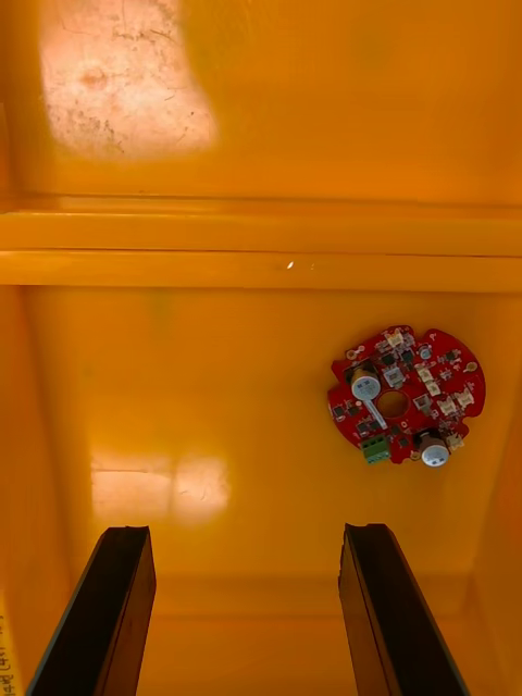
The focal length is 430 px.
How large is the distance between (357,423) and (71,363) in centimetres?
18.1

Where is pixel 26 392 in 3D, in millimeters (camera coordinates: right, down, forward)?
(-133, 33, 253)

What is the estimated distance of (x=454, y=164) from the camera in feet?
0.741

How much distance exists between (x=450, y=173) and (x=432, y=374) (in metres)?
0.112

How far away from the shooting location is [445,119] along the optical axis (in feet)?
0.717

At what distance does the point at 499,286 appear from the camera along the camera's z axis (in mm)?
181

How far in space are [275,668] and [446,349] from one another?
0.253 metres

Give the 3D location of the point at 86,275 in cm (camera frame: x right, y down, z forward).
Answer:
(-6.9, -2.6, 17.9)

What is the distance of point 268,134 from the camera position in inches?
8.67

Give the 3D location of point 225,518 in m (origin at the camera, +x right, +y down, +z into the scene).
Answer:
(-0.017, 0.127, 0.299)

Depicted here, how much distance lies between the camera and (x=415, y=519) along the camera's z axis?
300mm

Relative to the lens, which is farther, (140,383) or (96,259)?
(140,383)

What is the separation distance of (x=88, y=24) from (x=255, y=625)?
39.6 cm

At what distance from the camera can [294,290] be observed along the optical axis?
0.245 metres

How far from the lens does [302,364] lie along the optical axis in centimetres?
26.0

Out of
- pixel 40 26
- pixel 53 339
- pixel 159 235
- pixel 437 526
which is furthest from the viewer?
pixel 437 526

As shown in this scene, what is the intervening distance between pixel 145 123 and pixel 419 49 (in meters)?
0.142

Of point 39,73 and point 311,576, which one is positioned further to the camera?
point 311,576

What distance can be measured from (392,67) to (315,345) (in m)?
0.150

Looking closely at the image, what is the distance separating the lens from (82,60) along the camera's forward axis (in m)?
0.209

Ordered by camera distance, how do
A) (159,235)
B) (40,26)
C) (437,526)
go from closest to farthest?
1. (159,235)
2. (40,26)
3. (437,526)

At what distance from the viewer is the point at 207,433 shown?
27.6 centimetres

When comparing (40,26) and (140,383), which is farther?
(140,383)
